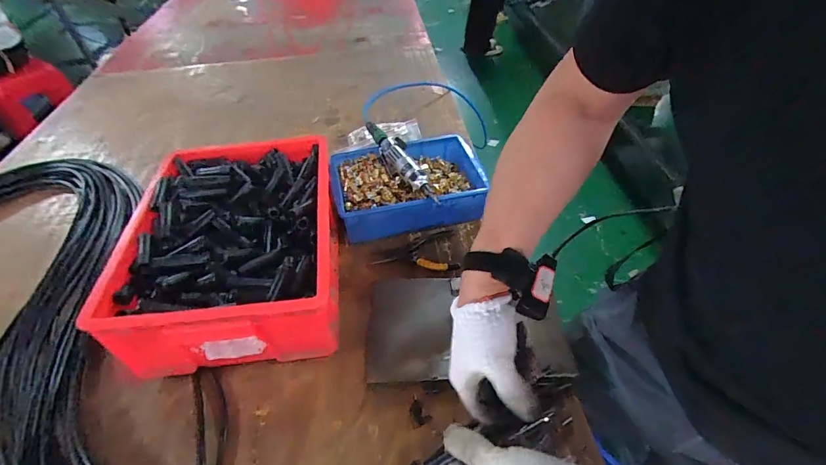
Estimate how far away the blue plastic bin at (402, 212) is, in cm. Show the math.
Endpoints: (334, 200), (485, 172)
True size ≈ 32.3 cm
Apparent size = √((485 - 334)² + (200 - 172)²) = 154 px
Focal length ≈ 390 px
Distance from the camera = focal length × true size / apparent size = 390 × 32.3 / 154 = 81.8 cm
